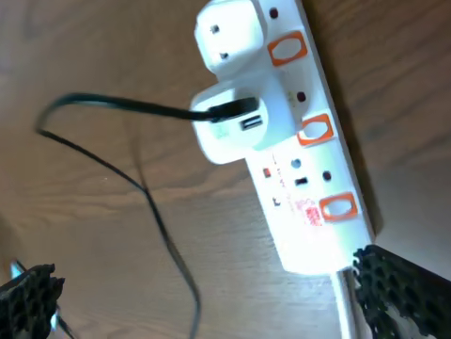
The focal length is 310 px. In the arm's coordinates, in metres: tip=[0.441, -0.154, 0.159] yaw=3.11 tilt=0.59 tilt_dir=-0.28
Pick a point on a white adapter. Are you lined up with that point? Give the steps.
White adapter: pixel (225, 122)
Spot straight below the gripper: (306, 171)
Error right in the image ≈ -0.045 m
Error up in the image ≈ 0.033 m
Image right, in the arm's axes = (cos(yaw), sin(yaw)) = (cos(3.11), sin(3.11)) = (-1.000, 0.032)
Image up, in the arm's axes = (-sin(yaw), cos(yaw)) = (-0.032, -1.000)
Move = error right × image right + error up × image up = -0.045 × (-1.000, 0.032) + 0.033 × (-0.032, -1.000) = (0.044, -0.034) m
Target = tip + move = (0.441, -0.154) + (0.044, -0.034) = (0.485, -0.188) m
Length of the move = √(0.044² + (-0.034)²) = 0.056 m
Lined up (within 0.02 m)? 0.056 ≥ 0.02, so no
